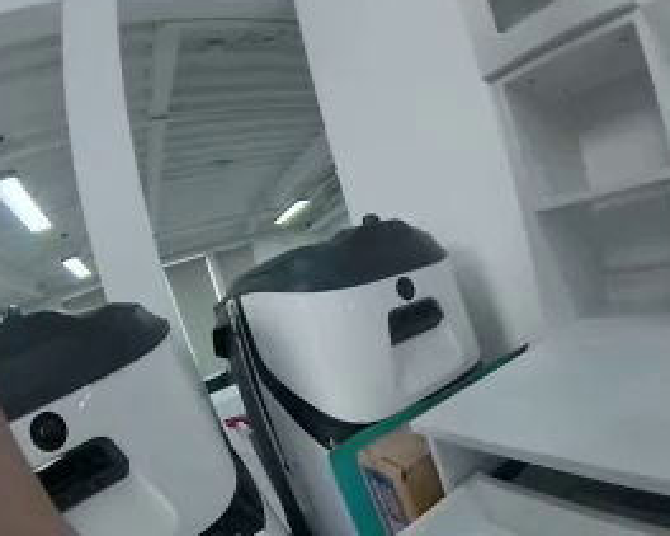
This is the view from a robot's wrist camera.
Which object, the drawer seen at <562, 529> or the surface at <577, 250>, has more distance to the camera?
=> The surface at <577, 250> is more distant.
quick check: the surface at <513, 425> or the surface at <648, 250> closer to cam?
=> The surface at <513, 425>, by the look of it.
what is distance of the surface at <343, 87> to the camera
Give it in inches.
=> Roughly 62.4 inches from the viewpoint.
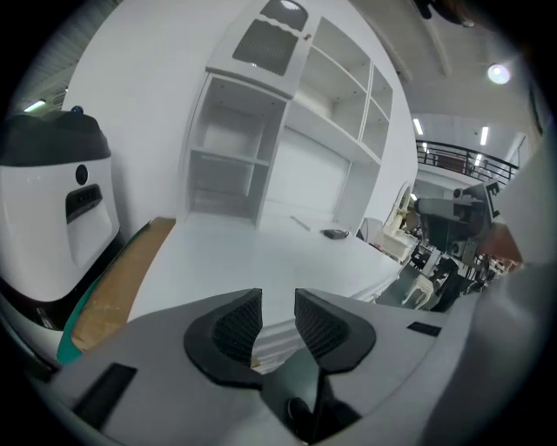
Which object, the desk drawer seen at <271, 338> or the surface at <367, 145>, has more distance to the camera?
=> The surface at <367, 145> is more distant.
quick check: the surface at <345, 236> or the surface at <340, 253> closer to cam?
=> The surface at <340, 253>, by the look of it.
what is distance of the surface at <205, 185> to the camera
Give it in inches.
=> Roughly 23.0 inches from the viewpoint.
